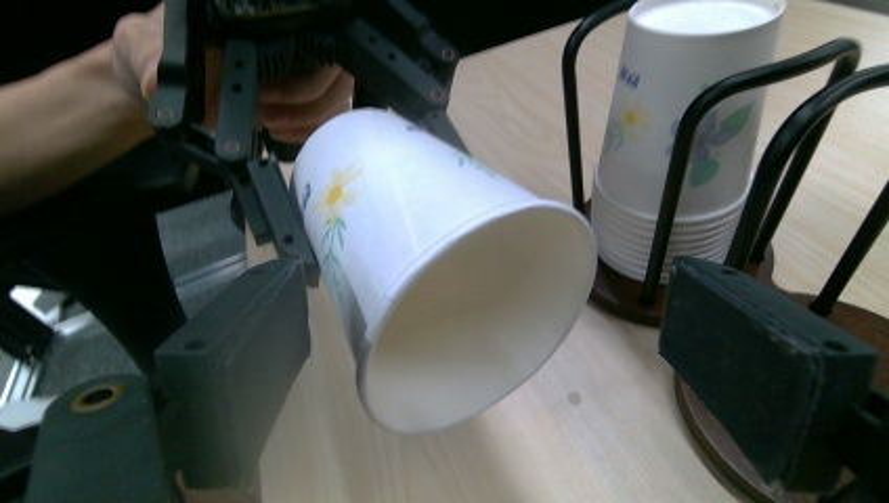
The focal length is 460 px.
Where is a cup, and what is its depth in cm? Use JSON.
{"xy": [439, 351], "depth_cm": 12.0}
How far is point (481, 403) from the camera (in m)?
0.125
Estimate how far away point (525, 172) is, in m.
0.341
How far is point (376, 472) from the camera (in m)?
0.204
